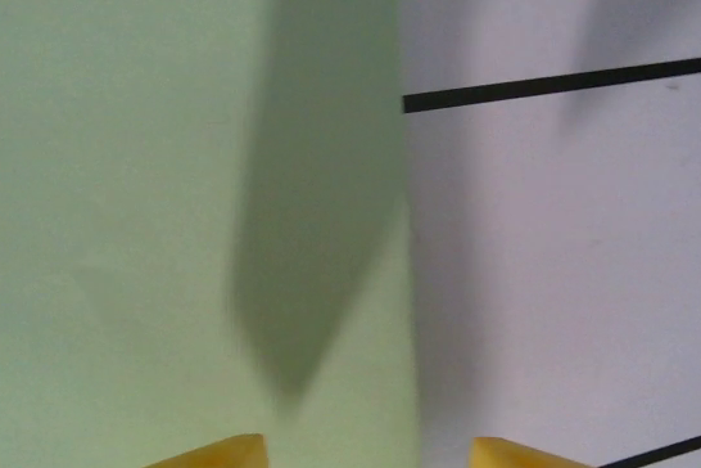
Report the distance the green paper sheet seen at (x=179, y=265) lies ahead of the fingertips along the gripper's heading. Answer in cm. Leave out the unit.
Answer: 2.8
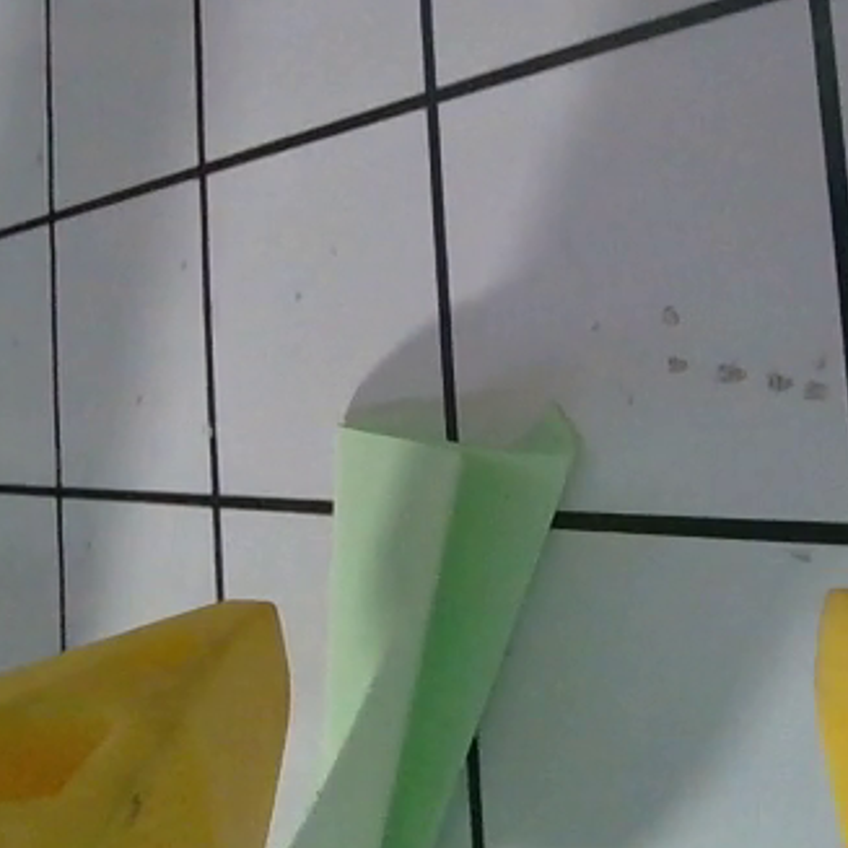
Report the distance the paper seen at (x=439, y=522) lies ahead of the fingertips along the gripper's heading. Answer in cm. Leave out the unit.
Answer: 11.9
